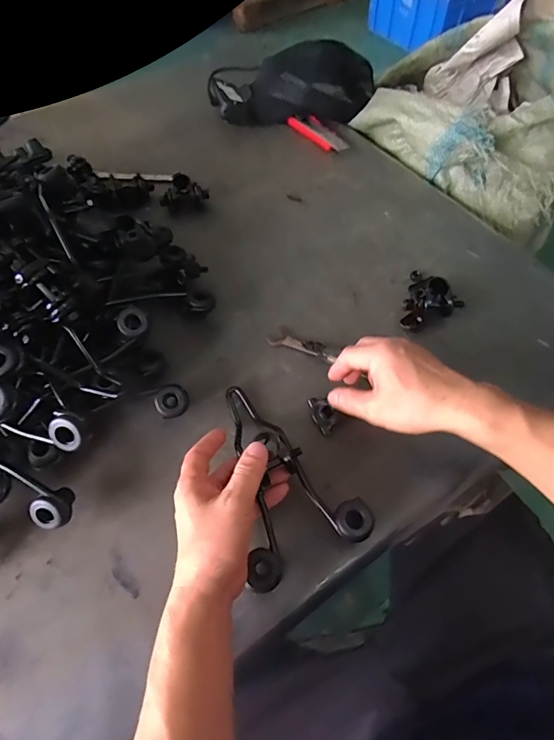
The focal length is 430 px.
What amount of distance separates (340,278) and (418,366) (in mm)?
239

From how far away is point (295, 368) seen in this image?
19.40 inches

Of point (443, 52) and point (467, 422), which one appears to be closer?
point (467, 422)

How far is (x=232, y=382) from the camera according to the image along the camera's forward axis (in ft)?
1.606

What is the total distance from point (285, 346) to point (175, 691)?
33.7cm

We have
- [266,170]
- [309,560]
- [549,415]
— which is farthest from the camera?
[266,170]

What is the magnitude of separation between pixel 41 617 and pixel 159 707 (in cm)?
16.7

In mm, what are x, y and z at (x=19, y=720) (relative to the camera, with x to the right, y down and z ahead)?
(-199, 270, 334)

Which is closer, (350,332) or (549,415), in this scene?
(549,415)

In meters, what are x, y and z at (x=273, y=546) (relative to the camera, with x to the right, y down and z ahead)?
(-0.003, 0.152, 0.373)

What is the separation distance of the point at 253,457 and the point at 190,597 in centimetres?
11.1

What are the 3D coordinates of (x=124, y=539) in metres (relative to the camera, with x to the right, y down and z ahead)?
(-0.143, 0.158, 0.406)

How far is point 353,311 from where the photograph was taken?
1.790 feet

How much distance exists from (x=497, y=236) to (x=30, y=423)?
1.995ft

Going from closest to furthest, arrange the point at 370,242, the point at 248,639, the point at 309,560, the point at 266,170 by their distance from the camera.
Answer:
the point at 248,639 < the point at 309,560 < the point at 370,242 < the point at 266,170

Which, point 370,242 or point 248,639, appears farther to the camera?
point 370,242

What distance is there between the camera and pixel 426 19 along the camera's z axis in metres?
2.199

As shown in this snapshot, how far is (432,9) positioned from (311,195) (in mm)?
2301

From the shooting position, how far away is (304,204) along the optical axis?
2.142 feet

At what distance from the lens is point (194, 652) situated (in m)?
0.283

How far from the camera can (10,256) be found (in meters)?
0.422

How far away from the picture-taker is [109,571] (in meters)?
0.391

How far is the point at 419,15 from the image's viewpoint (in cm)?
222.5
